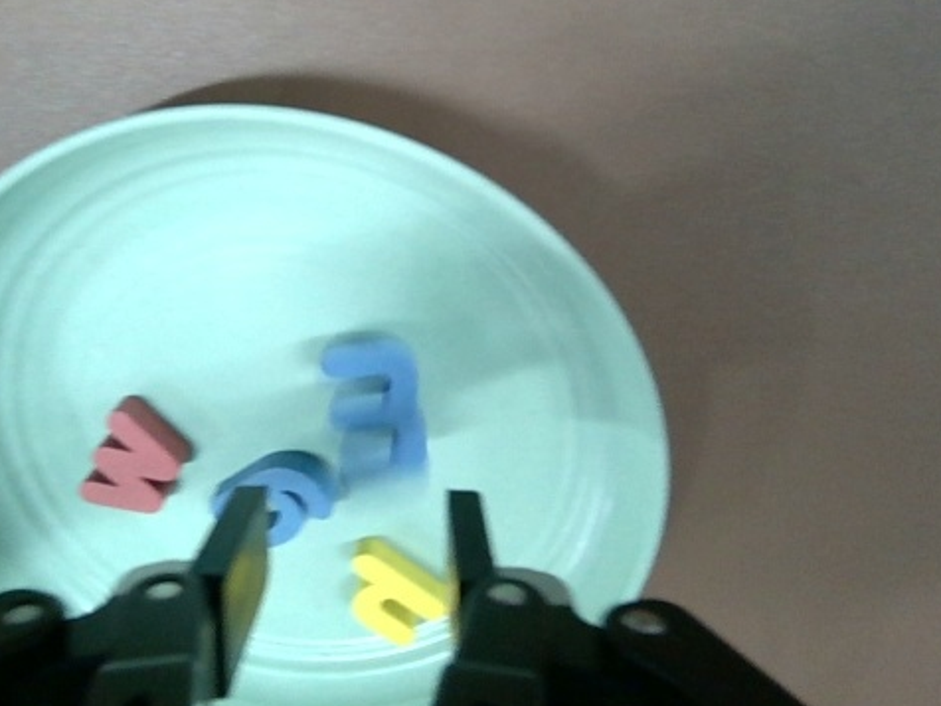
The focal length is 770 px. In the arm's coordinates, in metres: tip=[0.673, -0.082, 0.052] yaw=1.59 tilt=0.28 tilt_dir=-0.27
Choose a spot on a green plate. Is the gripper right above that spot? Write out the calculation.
Green plate: pixel (174, 258)
Going straight down, the gripper lands at: (379, 431)
Offset right in the picture ~ -0.052 m
Offset up in the picture ~ 0.050 m
Picture right, in the arm's axes = (cos(yaw), sin(yaw)) = (cos(1.59), sin(1.59)) = (-0.019, 1.000)
Picture up, in the arm's axes = (-sin(yaw), cos(yaw)) = (-1.000, -0.019)
Move = offset right * picture right + offset up * picture up = -0.052 * (-0.019, 1.000) + 0.050 * (-1.000, -0.019) = (-0.049, -0.053) m
Target = tip + move = (0.673, -0.082) + (-0.049, -0.053) = (0.624, -0.135) m
Length of the move = sqrt((-0.049)**2 + (-0.053)**2) = 0.072 m
Lined up (within 0.02 m)? 0.072 >= 0.02, so no
